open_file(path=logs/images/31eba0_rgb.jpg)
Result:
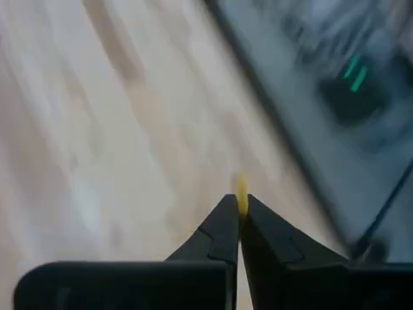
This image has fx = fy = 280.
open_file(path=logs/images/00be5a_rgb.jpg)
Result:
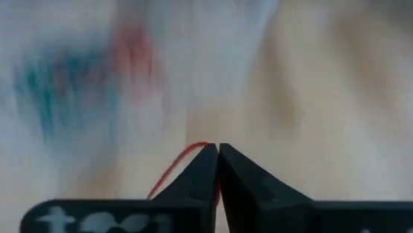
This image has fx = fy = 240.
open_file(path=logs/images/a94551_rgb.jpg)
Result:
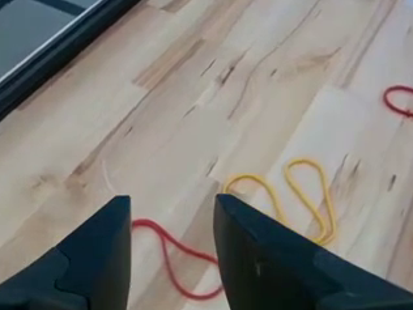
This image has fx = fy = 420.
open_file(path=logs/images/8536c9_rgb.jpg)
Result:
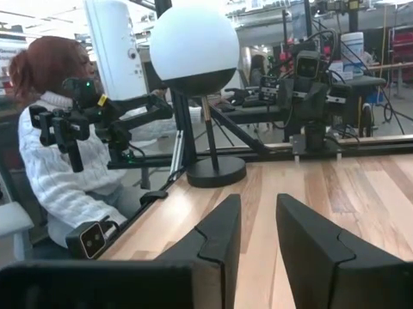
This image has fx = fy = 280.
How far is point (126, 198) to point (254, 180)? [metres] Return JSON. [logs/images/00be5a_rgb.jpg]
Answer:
{"value_m": 0.099}
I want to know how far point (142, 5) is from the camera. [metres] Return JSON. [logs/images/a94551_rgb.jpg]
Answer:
{"value_m": 0.477}
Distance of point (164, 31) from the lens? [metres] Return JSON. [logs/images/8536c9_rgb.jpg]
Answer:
{"value_m": 0.584}
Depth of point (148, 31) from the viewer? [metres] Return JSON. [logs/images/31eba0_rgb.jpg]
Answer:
{"value_m": 0.376}
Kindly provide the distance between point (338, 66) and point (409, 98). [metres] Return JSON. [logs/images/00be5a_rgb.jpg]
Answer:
{"value_m": 0.055}
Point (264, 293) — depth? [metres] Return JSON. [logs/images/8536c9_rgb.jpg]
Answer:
{"value_m": 0.319}
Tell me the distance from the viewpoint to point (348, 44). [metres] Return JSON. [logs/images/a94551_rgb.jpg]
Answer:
{"value_m": 0.446}
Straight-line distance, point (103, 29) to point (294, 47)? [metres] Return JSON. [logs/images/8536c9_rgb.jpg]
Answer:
{"value_m": 3.814}
